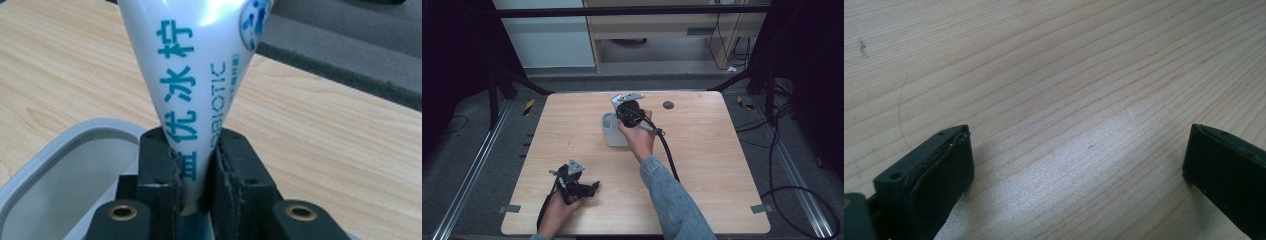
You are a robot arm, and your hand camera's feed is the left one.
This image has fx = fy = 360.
What's the depth of pixel [57, 206] in this frame?
1: 15.7 cm
2: 31.4 cm
Answer: 1: 15.7 cm
The grey oval cup at [26, 183] farther than the white tube at [189, 28] by?
1: 3.3 cm
2: 5.7 cm
Answer: 2: 5.7 cm
distance from camera to pixel [253, 200]?
1: 16.0 cm
2: 5.2 cm
3: 7.6 cm
4: 11.0 cm
Answer: 3: 7.6 cm
What's the z-distance of pixel [272, 149] from the camera?
1: 18.6 cm
2: 79.0 cm
3: 30.1 cm
4: 48.8 cm
Answer: 3: 30.1 cm
What's the range from the camera to pixel [295, 56]?
1: 135.1 cm
2: 250.9 cm
3: 72.7 cm
Answer: 1: 135.1 cm
Checking: how far is pixel [272, 149] from the white tube at [189, 28]?
1: 23.7 cm
2: 134.9 cm
3: 42.3 cm
4: 75.5 cm
Answer: 1: 23.7 cm
